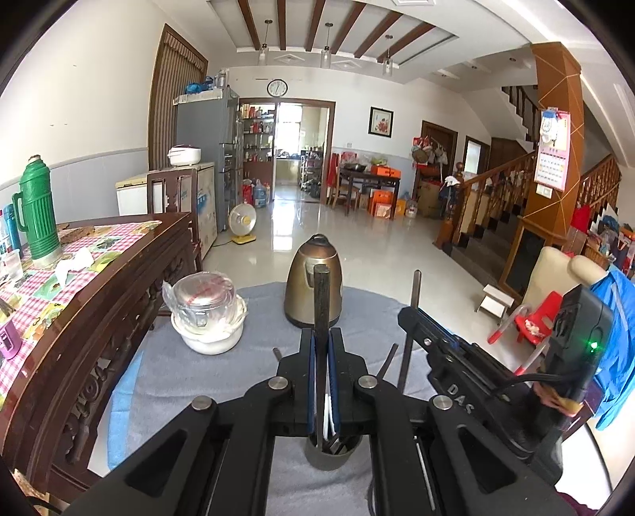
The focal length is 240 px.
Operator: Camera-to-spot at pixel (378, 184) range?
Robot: 3.81 m
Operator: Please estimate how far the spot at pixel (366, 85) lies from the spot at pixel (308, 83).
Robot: 1.01 m
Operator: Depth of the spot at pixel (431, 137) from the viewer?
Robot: 3.76 m
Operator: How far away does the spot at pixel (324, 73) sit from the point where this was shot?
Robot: 3.09 m
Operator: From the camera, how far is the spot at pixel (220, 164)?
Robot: 2.29 m
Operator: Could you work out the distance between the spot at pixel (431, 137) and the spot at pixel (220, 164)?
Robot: 3.82 m
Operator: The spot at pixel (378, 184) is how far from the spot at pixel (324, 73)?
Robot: 2.21 m
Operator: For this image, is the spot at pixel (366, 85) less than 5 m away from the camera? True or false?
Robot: true
